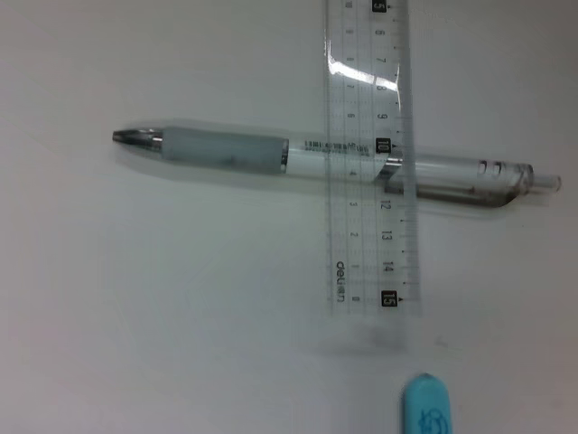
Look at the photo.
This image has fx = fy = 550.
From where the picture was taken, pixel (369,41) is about 18.6 cm away.
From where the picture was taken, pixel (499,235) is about 19.0 cm away.
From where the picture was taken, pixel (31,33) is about 18.0 cm away.
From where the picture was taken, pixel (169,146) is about 17.4 cm away.
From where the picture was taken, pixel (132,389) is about 17.2 cm away.
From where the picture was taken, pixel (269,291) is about 17.9 cm away.
